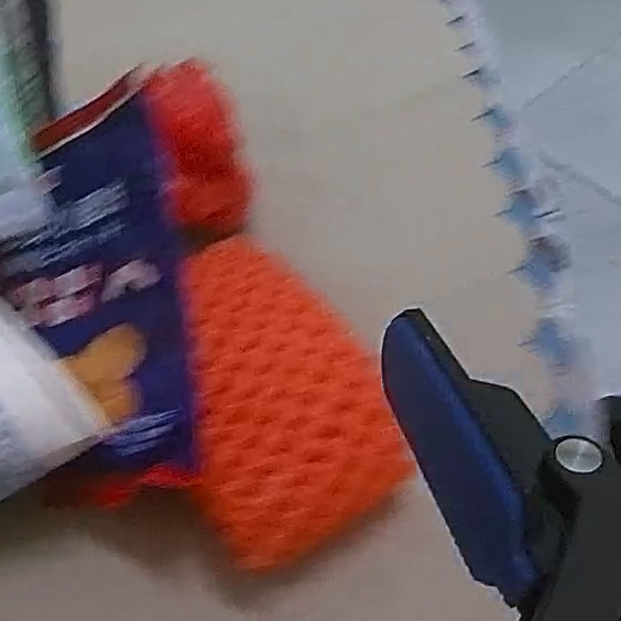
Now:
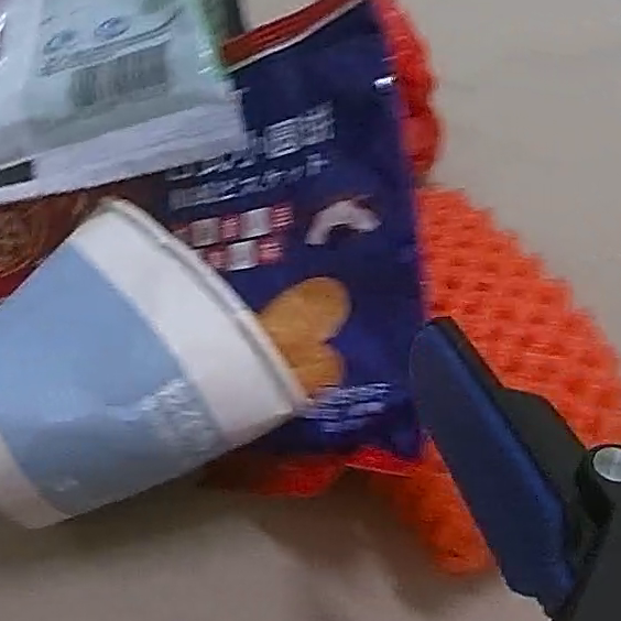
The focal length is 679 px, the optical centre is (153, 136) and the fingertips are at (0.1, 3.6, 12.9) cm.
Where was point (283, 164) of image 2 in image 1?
[90, 231]
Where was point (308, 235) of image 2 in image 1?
[106, 291]
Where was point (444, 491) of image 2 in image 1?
[227, 500]
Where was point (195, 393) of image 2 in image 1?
[8, 426]
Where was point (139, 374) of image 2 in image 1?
out of view
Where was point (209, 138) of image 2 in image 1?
[21, 216]
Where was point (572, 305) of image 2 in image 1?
[345, 334]
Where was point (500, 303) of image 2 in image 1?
[277, 338]
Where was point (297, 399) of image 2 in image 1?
[100, 427]
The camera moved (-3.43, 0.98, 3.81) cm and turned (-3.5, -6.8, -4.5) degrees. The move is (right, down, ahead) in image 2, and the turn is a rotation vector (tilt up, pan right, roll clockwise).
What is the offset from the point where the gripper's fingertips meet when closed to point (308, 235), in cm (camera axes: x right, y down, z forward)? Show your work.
Match in image 1: (106, 291)
Lens distortion: small
With the camera's turn undone = (106, 291) rotated by (3.5, 6.8, 4.5) degrees = (176, 247)
Shift in x = 176 - 308 = -132 px
Pixels from centre = 176 - 153 = 23 px
Depth = (focal length * move right - pixels from centre * move ahead) / shift = (679 * (-3.43) - 23 * 3.81) / (-132) = (-2328.97 - 87.63) / (-132) = -2416.6 / (-132) = 18.3 cm
Right of the camera = (x - centre x) * depth / focal length = (308 - 153) * 18.3 / 679 = 4.2 cm
Down from the camera = (y - centre y) * depth / focal length = (235 - 136) * 18.3 / 679 = 2.7 cm
From the fingertips = (right, down, depth) - fingertips = (4.2, 2.7, 18.3) - (0.1, 3.6, 12.9) = (4.1, -0.9, 5.4) cm
Is that point where the fingertips would close? no
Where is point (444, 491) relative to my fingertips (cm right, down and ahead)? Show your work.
Match in image 1: (227, 500)
Lens distortion: too large to triangulate
Depth: about 13.3 cm
Right of the camera: about 6.9 cm
Down from the camera: about 8.3 cm
From the fingertips = (right, down, depth) - fingertips = (6.9, 8.3, 13.3) - (0.1, 3.6, 12.9) = (6.8, 4.7, 0.4) cm
Is that point where the fingertips would close? no
